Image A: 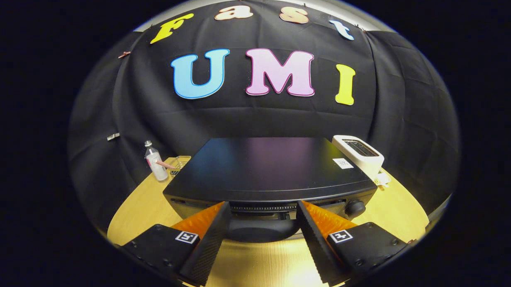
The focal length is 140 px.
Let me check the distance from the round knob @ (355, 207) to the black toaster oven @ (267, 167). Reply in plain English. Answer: About 16.8 centimetres.
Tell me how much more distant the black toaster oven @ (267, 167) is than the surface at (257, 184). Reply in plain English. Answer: I'd say 3.9 centimetres.
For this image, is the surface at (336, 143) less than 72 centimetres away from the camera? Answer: yes
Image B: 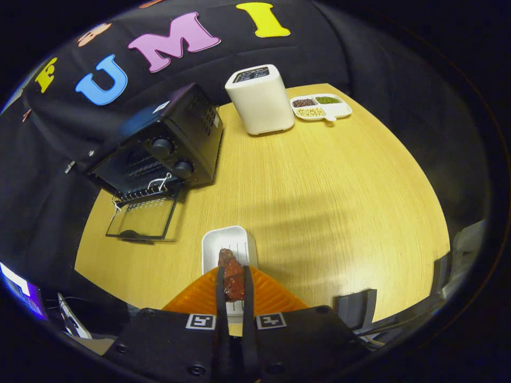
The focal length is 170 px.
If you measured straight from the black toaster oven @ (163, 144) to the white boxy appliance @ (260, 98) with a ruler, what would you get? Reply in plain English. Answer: 21.8 centimetres or so.
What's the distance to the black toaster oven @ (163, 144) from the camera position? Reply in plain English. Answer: Close to 24.8 centimetres.
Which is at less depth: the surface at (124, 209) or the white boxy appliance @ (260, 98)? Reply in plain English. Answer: Pretty sure it's the white boxy appliance @ (260, 98).
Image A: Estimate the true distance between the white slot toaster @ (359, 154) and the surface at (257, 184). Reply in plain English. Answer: Roughly 31.4 centimetres.
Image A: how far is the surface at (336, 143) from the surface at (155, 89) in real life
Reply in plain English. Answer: It's about 90.7 centimetres.
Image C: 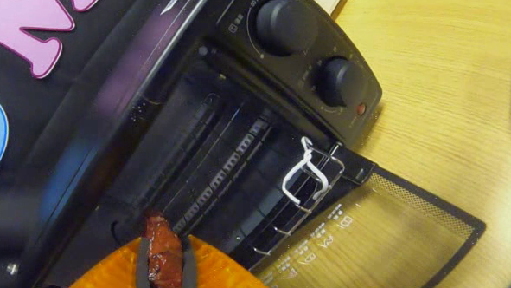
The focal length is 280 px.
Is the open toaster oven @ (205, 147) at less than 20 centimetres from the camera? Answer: no
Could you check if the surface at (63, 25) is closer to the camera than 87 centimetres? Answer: yes
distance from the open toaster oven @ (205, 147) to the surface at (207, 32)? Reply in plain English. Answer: Approximately 17.5 centimetres.
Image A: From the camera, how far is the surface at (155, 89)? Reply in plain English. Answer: The camera is 53.1 centimetres from the surface at (155, 89).
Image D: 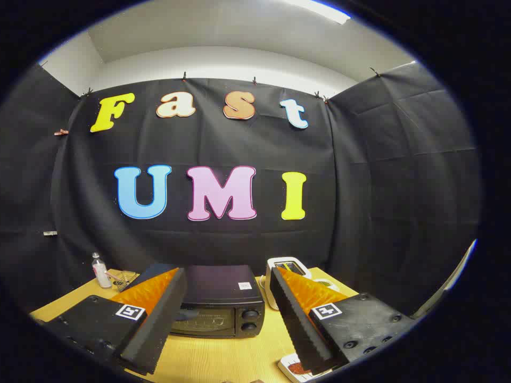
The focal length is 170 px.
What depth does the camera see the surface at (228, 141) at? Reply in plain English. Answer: Roughly 93.0 centimetres from the viewpoint.
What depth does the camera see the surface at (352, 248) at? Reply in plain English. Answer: Close to 98.7 centimetres.
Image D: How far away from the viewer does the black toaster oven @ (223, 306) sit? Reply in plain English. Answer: 27.7 centimetres from the camera.
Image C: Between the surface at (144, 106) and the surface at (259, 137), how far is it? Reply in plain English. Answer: approx 14.9 centimetres
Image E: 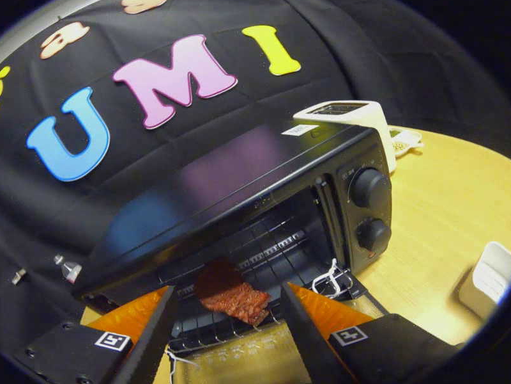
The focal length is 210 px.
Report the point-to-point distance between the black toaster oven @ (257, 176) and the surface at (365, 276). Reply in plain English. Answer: 20.7 centimetres or so.
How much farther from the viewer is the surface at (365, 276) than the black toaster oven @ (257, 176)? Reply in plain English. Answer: Close to 6.6 centimetres.
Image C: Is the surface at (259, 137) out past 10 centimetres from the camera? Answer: yes
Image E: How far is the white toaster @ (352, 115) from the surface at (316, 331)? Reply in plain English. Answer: About 34.3 centimetres apart.
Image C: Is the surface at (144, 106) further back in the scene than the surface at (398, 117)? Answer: no
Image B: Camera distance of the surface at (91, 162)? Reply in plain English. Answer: Close to 28.2 centimetres.
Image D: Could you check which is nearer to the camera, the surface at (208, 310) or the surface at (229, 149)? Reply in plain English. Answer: The closer one is the surface at (208, 310).
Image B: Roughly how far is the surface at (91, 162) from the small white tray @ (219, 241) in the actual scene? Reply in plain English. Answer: Close to 39.3 centimetres.
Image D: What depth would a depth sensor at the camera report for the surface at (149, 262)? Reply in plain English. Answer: Roughly 70.5 centimetres.
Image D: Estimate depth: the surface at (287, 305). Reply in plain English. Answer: It's roughly 8.6 centimetres from the lens.
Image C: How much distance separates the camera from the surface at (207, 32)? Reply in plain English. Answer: Maybe 13.3 centimetres.
